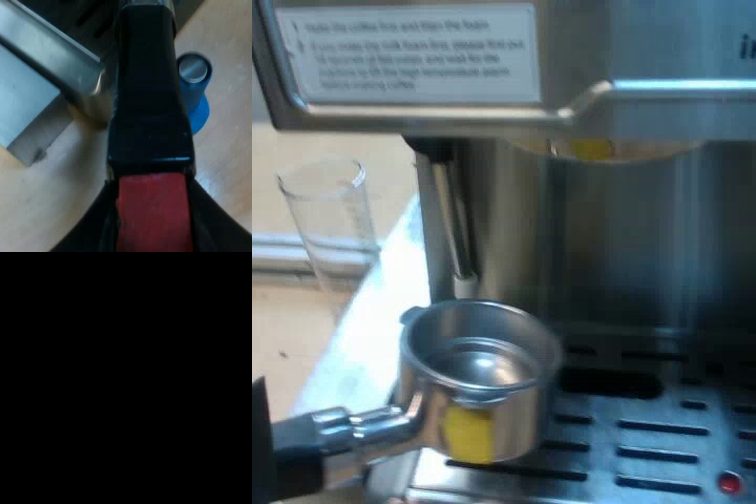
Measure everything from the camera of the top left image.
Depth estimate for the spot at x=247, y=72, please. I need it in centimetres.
27.8 cm
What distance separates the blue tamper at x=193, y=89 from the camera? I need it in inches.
7.9 in
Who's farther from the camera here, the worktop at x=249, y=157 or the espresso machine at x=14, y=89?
the worktop
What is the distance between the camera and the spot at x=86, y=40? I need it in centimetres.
22.2 cm
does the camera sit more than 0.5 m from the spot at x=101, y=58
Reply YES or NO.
NO
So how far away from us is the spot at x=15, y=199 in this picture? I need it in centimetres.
24.1 cm
